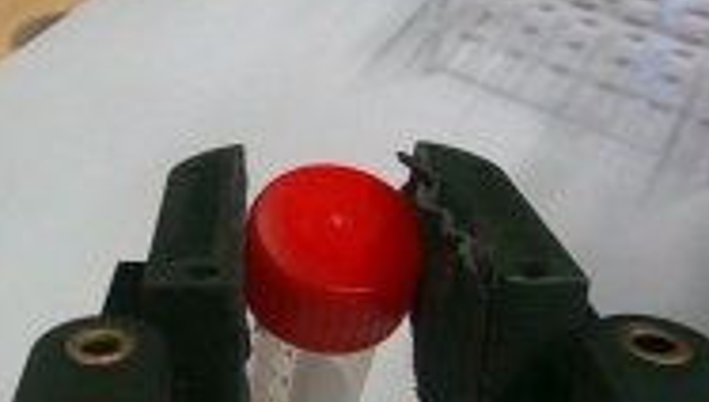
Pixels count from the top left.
Distance of the surface at <81, 161> from camera < 19 centimetres? Write 1 for yes and 0 for no.
0
Tell me whether the surface at <384, 134> is closer to the camera than the surface at <229, 164>. Write 1 for yes and 0 for no.
0
How far off is the surface at <81, 161> from the surface at <384, 134>? (Unit: centimetres) No need to be exact.
15 centimetres
Distance from the surface at <229, 164> to the surface at <123, 202>? (Unit: centimetres) No need to be exact.
28 centimetres
How far is the surface at <123, 202> from where the picture was taken? (Unit: centimetres) No need to be exact.
36 centimetres
Give me the range from the camera to the surface at <369, 384>. (Unit: centimetres) No need to be exact.
31 centimetres
Determine the distance from the surface at <369, 384> to the surface at <312, 20>. (Unit: centimetres) No need to be exact.
24 centimetres
What's the camera's distance to the surface at <517, 396>? (Unit: centimetres) No need to be exact.
8 centimetres
